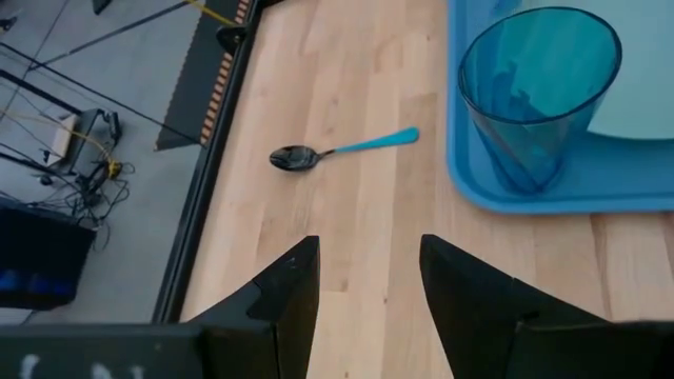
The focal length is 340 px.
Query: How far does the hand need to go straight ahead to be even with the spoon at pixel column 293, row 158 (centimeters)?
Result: 35.3
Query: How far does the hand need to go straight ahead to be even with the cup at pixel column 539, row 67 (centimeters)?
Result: 17.4
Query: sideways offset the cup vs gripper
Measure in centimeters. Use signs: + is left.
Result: -13.9
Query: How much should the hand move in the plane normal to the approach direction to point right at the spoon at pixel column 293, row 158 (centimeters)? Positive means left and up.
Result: 7.4, -5.8
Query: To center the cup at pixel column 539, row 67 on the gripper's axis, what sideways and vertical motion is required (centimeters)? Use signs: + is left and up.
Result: -13.9, 5.7
